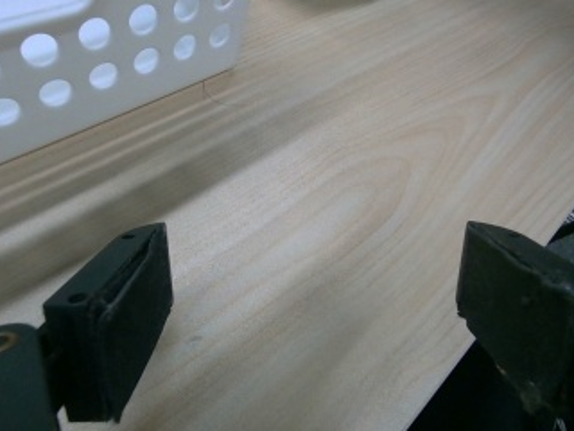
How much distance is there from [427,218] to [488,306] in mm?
72

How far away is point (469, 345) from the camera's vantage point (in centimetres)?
12.8

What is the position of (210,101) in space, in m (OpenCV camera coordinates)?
(-0.030, -0.045, 0.154)

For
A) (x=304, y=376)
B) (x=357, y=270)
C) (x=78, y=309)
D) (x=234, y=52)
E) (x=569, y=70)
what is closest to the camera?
(x=78, y=309)

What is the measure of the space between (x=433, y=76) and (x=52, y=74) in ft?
0.551

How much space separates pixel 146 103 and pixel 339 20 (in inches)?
4.54

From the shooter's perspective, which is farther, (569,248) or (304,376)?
(569,248)

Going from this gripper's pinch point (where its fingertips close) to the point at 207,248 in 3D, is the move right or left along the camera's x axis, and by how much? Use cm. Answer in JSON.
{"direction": "left", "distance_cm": 3.4}

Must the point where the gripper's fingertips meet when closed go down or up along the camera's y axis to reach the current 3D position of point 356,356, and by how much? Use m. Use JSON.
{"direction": "down", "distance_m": 0.035}

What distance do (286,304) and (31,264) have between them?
74 millimetres

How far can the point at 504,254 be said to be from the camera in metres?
0.077

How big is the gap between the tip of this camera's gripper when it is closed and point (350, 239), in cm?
2.8

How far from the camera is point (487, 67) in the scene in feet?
0.694

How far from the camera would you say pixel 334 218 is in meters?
0.141

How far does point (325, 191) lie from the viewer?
0.477ft

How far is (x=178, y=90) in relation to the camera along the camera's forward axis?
0.498 ft

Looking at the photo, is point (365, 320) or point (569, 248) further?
point (569, 248)

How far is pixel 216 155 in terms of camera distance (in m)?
0.142

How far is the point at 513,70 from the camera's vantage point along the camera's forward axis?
0.708ft

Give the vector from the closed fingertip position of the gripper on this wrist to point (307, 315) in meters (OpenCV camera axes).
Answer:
(-0.003, 0.023, 0.007)

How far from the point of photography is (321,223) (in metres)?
0.138

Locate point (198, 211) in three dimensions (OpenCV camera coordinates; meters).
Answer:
(-0.029, -0.002, 0.129)

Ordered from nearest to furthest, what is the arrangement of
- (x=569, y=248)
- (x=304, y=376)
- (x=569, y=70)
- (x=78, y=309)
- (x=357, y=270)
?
1. (x=78, y=309)
2. (x=304, y=376)
3. (x=357, y=270)
4. (x=569, y=70)
5. (x=569, y=248)

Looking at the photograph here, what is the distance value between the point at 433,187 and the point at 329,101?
0.188 ft

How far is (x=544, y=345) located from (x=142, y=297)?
7.4 cm

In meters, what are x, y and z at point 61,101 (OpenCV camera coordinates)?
(-0.068, -0.034, 0.116)

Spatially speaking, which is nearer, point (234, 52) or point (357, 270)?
point (357, 270)
